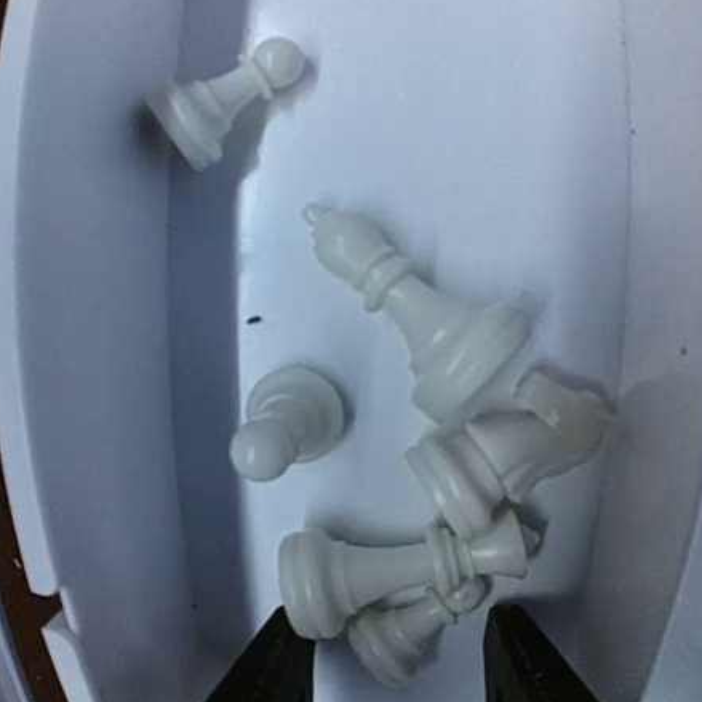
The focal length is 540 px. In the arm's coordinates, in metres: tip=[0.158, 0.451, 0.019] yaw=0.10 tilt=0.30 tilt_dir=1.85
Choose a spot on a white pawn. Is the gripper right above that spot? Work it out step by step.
White pawn: pixel (195, 112)
Going straight down, the gripper lands at: (399, 635)
Offset right in the image ≈ -0.026 m
Offset up in the image ≈ 0.090 m
Image right, in the arm's axes = (cos(yaw), sin(yaw)) = (cos(0.10), sin(0.10)) = (0.995, 0.100)
Image up, in the arm's axes = (-sin(yaw), cos(yaw)) = (-0.100, 0.995)
Move = offset right · image right + offset up · image up = -0.026 · (0.995, 0.100) + 0.090 · (-0.100, 0.995) = (-0.035, 0.087) m
Goal = tip + move = (0.158, 0.451) + (-0.035, 0.087) = (0.123, 0.538) m
Length of the move = √((-0.035)² + 0.087²) = 0.094 m
Lined up (within 0.02 m)? 0.094 ≥ 0.02, so no
